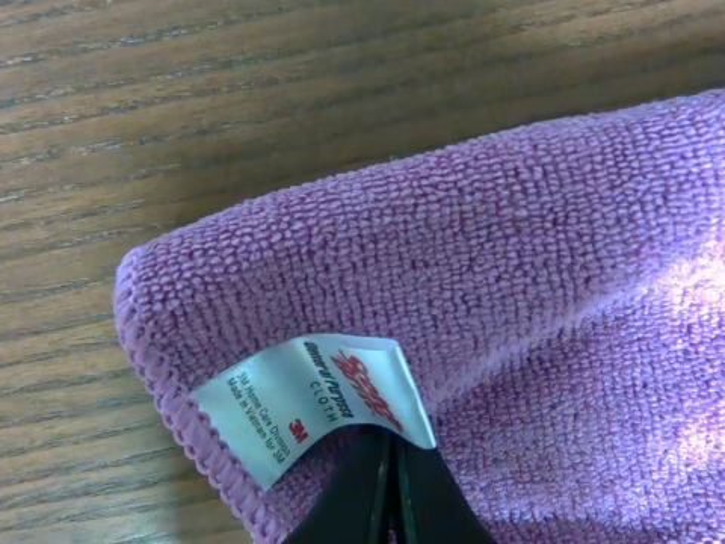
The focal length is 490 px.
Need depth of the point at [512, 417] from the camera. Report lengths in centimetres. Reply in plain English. Looks like 8.7 cm.
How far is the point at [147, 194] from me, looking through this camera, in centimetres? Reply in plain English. About 9.7 cm.
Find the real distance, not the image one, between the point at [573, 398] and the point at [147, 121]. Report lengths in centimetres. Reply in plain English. About 9.5 cm, straight-line.
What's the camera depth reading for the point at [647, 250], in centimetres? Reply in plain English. Depth: 7.7 cm.
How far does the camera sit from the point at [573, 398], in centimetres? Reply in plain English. About 8.6 cm from the camera.
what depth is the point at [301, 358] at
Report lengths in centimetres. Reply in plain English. The camera is 8.1 cm from the point at [301, 358].
